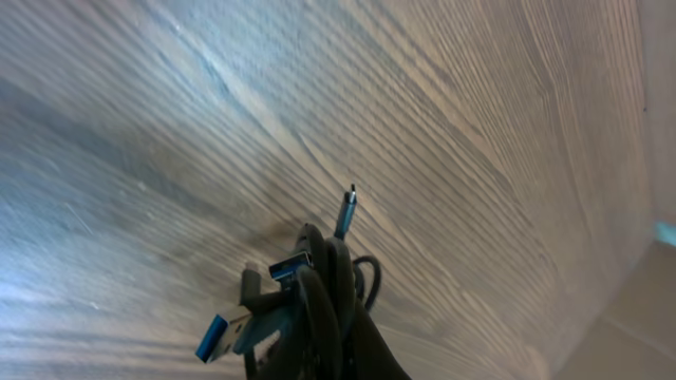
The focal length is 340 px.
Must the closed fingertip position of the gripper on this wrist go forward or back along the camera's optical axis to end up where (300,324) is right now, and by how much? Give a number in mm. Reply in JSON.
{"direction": "back", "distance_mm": 21}

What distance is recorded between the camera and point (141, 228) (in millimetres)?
204

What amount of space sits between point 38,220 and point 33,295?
0.045 metres

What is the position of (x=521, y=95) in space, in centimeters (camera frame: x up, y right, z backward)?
(9.5, 18.2, -34.1)

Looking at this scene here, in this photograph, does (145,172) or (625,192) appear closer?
(145,172)

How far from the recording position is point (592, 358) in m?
0.736

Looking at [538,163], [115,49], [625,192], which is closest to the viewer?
[115,49]

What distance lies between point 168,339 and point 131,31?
19.8cm

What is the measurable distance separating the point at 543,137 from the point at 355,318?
0.398 metres

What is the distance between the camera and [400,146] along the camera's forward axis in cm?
28.4

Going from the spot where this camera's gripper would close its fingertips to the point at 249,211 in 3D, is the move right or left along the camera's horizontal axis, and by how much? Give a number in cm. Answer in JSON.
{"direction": "left", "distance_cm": 6.0}

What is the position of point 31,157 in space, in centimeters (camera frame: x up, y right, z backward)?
(1.6, -15.0, -16.6)

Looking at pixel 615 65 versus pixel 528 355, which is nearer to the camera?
pixel 615 65

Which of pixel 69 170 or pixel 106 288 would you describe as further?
pixel 106 288

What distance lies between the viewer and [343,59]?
0.231m

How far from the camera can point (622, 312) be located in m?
0.741

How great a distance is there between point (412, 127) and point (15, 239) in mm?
263

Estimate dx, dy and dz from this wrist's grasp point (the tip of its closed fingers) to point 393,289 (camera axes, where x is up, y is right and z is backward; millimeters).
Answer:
(-67, 56, -254)

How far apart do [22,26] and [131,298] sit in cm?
15.5

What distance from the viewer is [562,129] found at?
404 millimetres

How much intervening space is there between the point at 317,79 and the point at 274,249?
0.414ft

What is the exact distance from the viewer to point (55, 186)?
17.5cm

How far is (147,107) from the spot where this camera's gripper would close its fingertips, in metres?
0.156

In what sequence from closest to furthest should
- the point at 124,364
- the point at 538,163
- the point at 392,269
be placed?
the point at 124,364 < the point at 392,269 < the point at 538,163

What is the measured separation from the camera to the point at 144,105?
0.182 meters

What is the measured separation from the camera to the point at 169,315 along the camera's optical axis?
0.233 m

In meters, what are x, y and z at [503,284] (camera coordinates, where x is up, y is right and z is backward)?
(-0.129, 0.226, -0.470)
